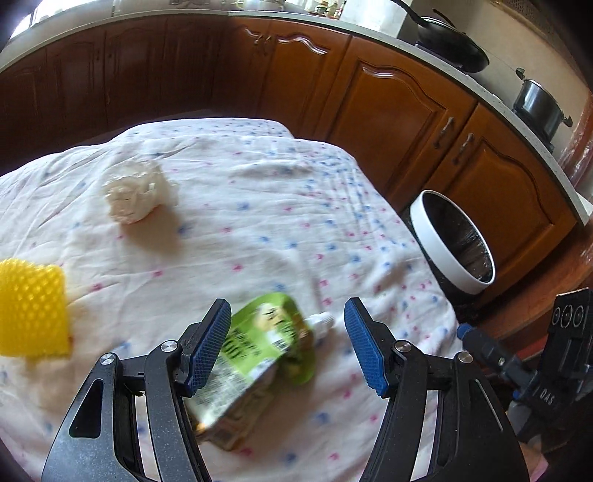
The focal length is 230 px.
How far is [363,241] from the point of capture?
25.0 cm

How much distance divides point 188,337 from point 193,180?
20.2 cm

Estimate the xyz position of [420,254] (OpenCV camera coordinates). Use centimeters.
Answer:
(17.3, 1.3, 25.7)

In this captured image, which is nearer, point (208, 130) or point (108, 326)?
point (108, 326)

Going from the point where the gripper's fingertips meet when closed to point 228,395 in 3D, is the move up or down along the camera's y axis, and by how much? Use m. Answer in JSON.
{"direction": "down", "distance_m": 0.050}

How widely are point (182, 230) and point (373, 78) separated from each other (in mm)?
699

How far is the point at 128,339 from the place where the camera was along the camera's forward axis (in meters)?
0.127

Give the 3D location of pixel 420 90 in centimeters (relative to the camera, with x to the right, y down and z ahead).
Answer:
(37.5, -42.7, 44.6)

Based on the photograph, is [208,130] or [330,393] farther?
[208,130]

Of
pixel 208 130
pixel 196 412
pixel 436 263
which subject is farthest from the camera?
pixel 208 130

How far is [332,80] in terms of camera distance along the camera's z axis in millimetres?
636

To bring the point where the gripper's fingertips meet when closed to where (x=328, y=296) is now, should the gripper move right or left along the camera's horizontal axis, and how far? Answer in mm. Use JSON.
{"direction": "right", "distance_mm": 37}

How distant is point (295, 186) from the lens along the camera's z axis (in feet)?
0.903

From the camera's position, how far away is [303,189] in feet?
0.905

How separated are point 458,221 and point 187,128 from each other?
58.5cm

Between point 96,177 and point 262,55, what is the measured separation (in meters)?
0.981

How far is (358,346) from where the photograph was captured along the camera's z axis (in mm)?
91

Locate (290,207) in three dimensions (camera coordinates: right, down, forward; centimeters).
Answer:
(0.5, -4.0, 24.9)

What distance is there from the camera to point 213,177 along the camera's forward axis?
251 mm

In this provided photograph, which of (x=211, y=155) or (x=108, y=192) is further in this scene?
(x=211, y=155)

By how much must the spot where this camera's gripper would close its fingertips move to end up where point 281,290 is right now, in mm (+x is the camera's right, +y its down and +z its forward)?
(-3, 3, 56)

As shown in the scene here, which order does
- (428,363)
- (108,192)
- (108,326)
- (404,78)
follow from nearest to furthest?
1. (428,363)
2. (108,326)
3. (108,192)
4. (404,78)

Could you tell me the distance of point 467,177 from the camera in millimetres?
462

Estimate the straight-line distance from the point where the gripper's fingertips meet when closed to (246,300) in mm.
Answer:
53

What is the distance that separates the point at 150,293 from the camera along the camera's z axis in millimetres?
153

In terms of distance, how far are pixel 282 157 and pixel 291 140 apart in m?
0.062

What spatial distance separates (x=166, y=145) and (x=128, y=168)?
4.04 inches
